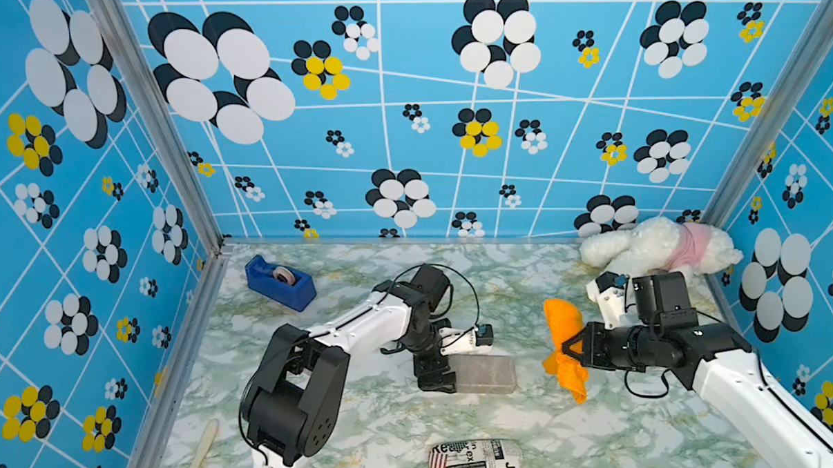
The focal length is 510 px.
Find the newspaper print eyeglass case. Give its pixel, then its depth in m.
(458, 458), 0.861 m
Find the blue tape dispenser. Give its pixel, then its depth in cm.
(295, 290), 106.1 cm
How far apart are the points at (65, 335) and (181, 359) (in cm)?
29.8
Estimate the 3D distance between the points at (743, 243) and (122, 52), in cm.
125.8
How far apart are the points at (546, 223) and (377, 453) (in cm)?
67.7
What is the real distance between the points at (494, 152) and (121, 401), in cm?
86.9
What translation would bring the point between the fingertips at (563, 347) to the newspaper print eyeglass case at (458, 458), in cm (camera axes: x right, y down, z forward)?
-17.2, 19.1, 2.1
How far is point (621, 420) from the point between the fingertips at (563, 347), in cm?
22.5
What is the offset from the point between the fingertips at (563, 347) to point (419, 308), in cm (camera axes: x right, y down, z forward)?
-23.6, -6.8, -8.8
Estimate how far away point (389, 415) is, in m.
0.947
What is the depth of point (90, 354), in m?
0.833
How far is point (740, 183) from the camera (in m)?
1.090
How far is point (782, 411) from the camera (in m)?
0.496
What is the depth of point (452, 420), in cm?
94.2
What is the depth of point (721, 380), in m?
0.547
